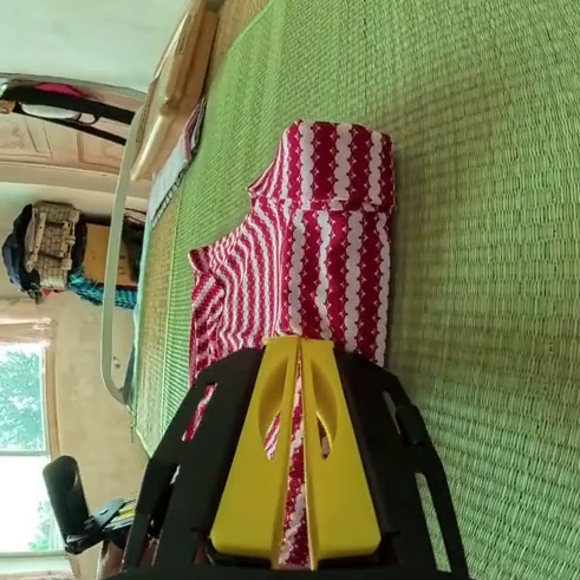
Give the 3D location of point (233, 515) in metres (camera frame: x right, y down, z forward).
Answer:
(-0.012, 0.046, 0.058)

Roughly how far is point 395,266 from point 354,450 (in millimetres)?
124

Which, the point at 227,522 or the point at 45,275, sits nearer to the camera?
the point at 227,522

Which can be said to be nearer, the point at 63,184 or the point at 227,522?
the point at 227,522

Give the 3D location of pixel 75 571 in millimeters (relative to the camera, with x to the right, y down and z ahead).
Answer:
(-2518, 3015, 2371)

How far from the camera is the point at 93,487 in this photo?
8.528 ft

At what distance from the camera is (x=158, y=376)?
0.61 meters

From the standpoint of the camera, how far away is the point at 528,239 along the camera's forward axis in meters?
0.12

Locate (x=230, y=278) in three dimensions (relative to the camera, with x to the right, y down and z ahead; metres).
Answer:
(-0.056, -0.012, 0.312)

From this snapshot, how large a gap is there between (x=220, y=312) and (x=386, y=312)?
0.663ft

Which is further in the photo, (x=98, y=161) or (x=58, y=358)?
(x=58, y=358)

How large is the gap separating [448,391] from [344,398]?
0.253 ft

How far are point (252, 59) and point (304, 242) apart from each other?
37.5 centimetres

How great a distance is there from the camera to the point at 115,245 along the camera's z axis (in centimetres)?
90.0

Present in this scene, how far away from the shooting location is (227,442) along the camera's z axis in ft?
0.25

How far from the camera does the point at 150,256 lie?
0.80 m

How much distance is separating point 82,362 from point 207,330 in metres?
2.92

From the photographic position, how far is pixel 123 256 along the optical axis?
87.78 inches

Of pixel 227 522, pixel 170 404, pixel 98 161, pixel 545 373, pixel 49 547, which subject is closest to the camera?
pixel 227 522

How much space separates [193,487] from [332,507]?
32 millimetres

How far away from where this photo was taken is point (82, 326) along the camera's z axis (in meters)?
2.61

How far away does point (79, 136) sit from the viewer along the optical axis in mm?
1313

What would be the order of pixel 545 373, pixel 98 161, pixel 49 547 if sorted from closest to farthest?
pixel 545 373, pixel 98 161, pixel 49 547
